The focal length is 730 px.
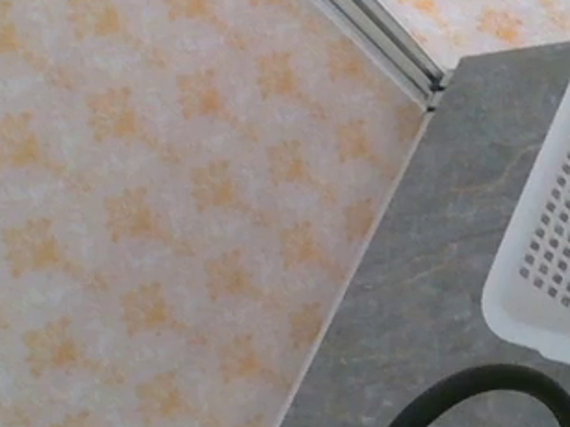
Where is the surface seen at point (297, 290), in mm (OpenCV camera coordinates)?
(16, 88, 827)

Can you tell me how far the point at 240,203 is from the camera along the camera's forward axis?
0.784 metres

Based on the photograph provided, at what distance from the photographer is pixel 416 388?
0.619 m

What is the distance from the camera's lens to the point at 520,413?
526 millimetres

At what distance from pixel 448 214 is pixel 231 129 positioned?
9.58 inches

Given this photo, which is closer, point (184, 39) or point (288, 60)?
point (184, 39)

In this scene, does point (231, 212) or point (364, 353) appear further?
point (231, 212)

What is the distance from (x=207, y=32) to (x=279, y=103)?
0.107 m

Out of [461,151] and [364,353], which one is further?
[461,151]

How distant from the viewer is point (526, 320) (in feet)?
1.518

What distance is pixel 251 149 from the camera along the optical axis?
0.789m

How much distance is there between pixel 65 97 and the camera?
2.250 feet

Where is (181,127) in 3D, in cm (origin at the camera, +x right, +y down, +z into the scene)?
(-10.2, -8.5, 74.6)

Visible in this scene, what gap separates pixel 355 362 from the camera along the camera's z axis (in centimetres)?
69.6

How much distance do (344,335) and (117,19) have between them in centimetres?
37.2

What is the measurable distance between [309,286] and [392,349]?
0.616 feet

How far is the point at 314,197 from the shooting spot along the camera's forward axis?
0.833 meters
